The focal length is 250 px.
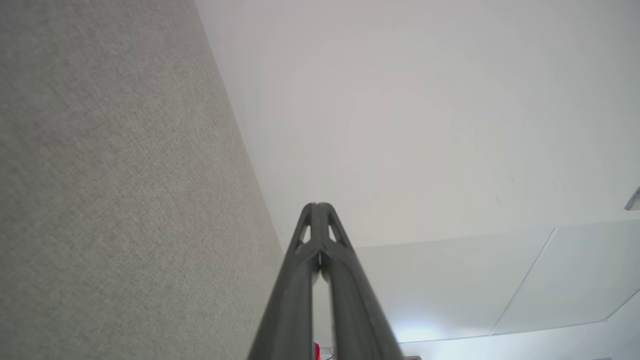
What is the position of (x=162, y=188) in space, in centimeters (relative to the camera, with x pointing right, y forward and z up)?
(-11.7, 18.8, -1.4)

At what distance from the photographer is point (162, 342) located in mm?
176

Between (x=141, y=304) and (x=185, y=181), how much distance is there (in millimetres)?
97

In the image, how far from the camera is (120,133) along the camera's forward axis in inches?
6.20

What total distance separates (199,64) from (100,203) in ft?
0.597

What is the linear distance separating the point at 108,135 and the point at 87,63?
4.3 centimetres

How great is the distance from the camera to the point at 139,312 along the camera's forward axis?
0.160 m

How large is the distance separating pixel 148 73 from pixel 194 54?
0.273ft

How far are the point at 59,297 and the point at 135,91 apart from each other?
13.3 cm

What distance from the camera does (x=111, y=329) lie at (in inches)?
5.58

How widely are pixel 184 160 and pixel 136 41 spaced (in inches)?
3.81

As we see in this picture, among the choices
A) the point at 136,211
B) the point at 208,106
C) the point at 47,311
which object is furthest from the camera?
the point at 208,106

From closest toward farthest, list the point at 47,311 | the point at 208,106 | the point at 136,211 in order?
the point at 47,311 < the point at 136,211 < the point at 208,106

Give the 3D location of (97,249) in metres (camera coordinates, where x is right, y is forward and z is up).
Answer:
(-0.125, 0.137, -0.045)

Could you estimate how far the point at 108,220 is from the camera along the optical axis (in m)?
0.145

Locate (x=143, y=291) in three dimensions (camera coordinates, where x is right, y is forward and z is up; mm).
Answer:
(-117, 164, -83)

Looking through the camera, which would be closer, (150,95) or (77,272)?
(77,272)

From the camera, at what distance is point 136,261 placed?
16.1 centimetres

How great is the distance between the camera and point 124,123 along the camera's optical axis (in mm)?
161

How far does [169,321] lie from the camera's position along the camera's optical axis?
0.185m

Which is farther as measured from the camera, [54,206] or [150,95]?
[150,95]

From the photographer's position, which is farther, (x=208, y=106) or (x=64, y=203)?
(x=208, y=106)

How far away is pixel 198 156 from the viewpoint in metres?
0.236
